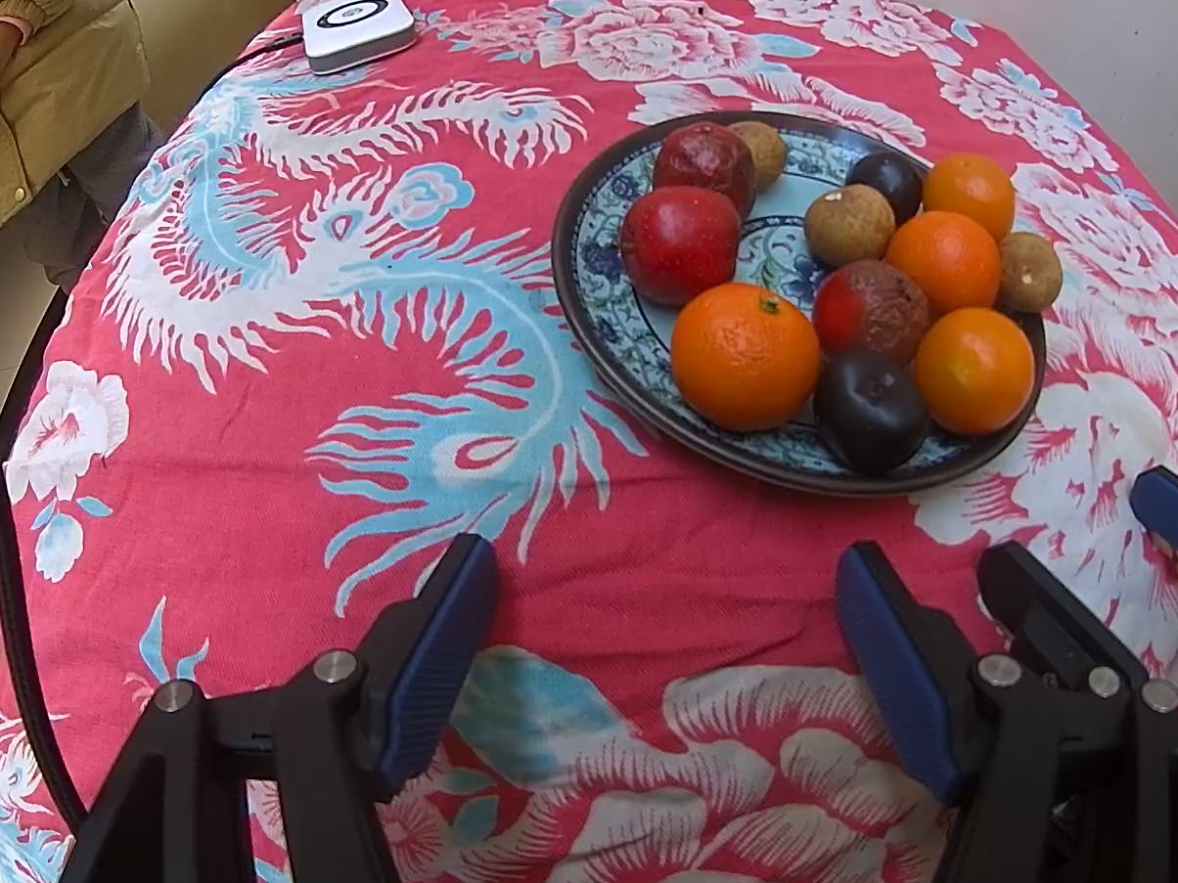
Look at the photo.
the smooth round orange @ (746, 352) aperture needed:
3.3 cm
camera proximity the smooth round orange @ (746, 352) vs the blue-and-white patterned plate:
the smooth round orange
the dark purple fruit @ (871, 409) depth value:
12.1 cm
